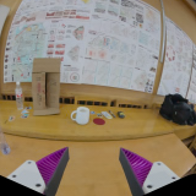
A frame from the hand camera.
How far back from the lens is the wall @ [92, 27], in inches?

Roughly 32.1 inches

need distance the cardboard box @ [46, 86] to the black bag @ [179, 109]
In inches, please.

Roughly 50.8 inches

depth from camera for point [145, 115]
In inches, please.

Roughly 39.9 inches

Give me the depth of point [83, 91]. In inches, please.

Roughly 40.3 inches

So how far away from us is the black bag @ [179, 109] in this picture, in inches?

Roughly 34.7 inches

Please tell me the depth of point [50, 66] as seen from the camera. In inches, please.

Roughly 27.5 inches

the depth at point [112, 103], in inches?

Roughly 43.8 inches

Is the white mug @ [81, 115] nearer to the point the photo was taken from than the cardboard box @ [46, 86]?

Yes

